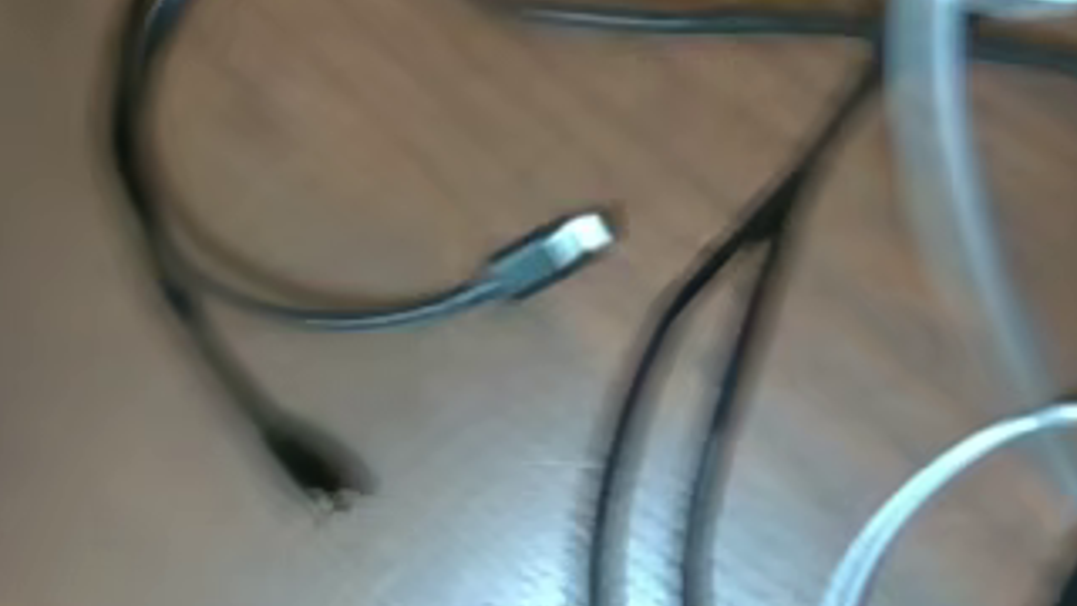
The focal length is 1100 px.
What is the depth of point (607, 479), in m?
0.244
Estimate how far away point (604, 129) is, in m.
0.238
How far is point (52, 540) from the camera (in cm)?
31.3
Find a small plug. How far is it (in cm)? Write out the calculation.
Location: (567, 247)
Edge pixels: (493, 288), (608, 218)
Span in pixels = sqrt((608 - 493)**2 + (288 - 218)**2) = 135 px
Real span ~ 3.1 cm
Distance from the camera = focal length * real span / span in pixels = 1100 * 3.1 / 135 = 25.3 cm
